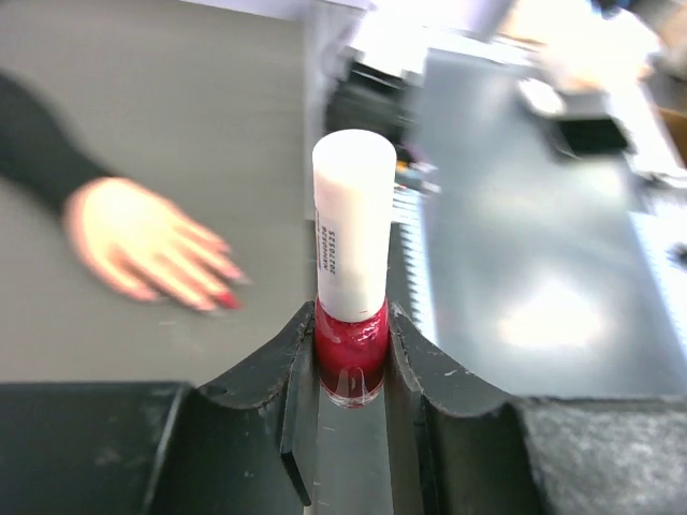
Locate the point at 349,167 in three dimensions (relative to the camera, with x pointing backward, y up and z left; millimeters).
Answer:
(-72, 15, 0)

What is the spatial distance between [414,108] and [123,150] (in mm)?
374

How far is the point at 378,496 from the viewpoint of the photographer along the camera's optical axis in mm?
361

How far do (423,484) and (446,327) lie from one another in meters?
0.40

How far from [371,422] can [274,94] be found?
0.41 metres

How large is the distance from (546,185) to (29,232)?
0.61 m

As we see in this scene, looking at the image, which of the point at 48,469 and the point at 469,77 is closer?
the point at 48,469

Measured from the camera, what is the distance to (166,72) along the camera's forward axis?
51.2 cm

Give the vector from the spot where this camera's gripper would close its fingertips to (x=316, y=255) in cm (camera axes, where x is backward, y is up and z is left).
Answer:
(-30.2, 2.2, 3.6)

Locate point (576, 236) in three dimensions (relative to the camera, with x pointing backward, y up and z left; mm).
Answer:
(-554, 29, -303)

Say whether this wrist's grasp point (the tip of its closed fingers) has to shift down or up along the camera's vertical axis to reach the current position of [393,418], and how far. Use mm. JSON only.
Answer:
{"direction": "down", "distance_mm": 20}

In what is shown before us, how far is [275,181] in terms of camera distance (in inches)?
18.93

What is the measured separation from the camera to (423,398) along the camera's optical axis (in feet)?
0.23

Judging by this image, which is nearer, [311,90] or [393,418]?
[393,418]

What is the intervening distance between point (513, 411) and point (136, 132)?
20.52 inches

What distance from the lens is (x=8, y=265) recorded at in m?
0.37

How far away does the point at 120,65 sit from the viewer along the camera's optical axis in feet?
1.64

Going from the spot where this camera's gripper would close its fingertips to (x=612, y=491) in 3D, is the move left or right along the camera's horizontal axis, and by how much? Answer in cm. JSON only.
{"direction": "right", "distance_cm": 1.7}

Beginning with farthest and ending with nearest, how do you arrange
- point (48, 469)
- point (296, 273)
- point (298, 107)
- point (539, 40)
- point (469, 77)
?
1. point (539, 40)
2. point (469, 77)
3. point (298, 107)
4. point (296, 273)
5. point (48, 469)

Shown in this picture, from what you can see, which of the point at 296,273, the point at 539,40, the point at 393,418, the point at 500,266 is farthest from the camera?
the point at 539,40

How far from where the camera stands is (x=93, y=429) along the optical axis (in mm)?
32

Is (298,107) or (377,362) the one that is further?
(298,107)

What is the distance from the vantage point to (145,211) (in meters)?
0.39

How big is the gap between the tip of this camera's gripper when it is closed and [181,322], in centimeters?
28.9

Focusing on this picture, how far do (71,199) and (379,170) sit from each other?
15.58 inches

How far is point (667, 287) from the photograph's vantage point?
21.76 inches

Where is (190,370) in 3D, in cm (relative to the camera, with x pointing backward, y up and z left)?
(-37.3, -10.0, 14.2)
